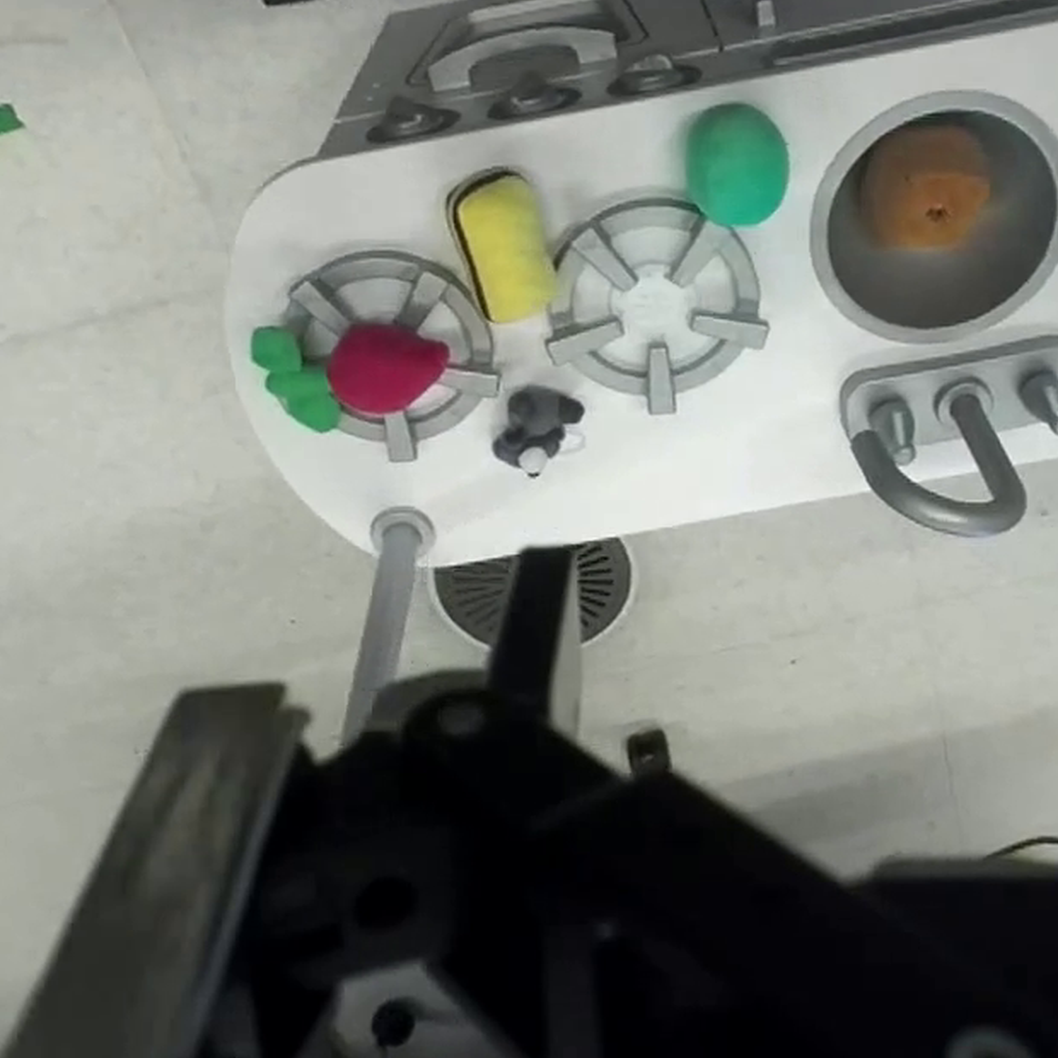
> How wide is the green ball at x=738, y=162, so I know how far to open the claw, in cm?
6.1 cm
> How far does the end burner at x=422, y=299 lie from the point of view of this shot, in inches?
30.5 in
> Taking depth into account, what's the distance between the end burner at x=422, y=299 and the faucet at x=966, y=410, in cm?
36.3 cm
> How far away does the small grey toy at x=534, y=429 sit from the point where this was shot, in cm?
81.9 cm
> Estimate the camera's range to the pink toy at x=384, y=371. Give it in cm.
76.3 cm
